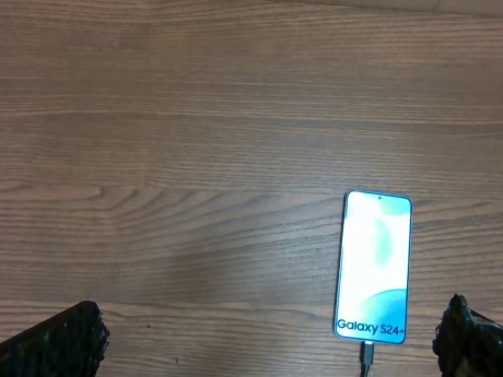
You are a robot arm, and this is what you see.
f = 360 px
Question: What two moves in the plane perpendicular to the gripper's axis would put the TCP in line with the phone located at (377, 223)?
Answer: Right by 11.1 cm, down by 12.7 cm

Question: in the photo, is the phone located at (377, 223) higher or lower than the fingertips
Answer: Higher

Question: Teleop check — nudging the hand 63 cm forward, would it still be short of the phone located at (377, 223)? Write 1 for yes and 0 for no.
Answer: 0

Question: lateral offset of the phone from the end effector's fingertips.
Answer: Right by 11.1 cm

